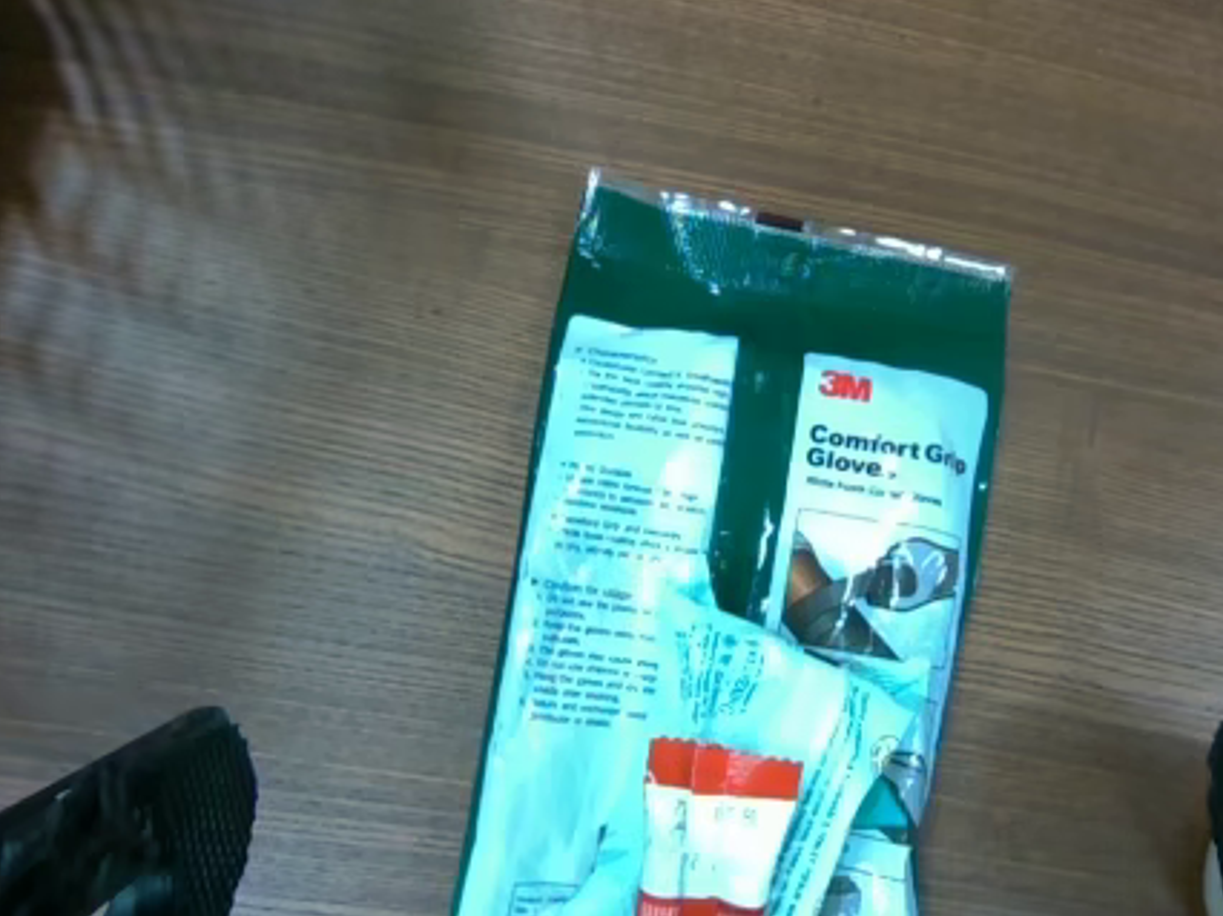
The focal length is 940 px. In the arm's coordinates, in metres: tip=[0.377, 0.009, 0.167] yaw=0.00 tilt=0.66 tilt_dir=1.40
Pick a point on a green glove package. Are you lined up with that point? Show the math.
Green glove package: at (765, 452)
Going straight down, the gripper lands at: (665, 673)
Gap right in the image ≈ 0.029 m
Gap up in the image ≈ 0.060 m
Image right, in the arm's axes = (cos(yaw), sin(yaw)) = (cos(0.00), sin(0.00)) = (1.000, 0.000)
Image up, in the arm's axes = (-sin(yaw), cos(yaw)) = (0.000, 1.000)
Move = gap right · image right + gap up · image up = 0.029 · (1.000, 0.000) + 0.060 · (0.000, 1.000) = (0.029, 0.060) m
Goal = tip + move = (0.377, 0.009) + (0.029, 0.060) = (0.406, 0.069) m
Distance to move = √(0.029² + 0.060²) = 0.067 m
Lined up (within 0.02 m)? 0.067 ≥ 0.02, so no
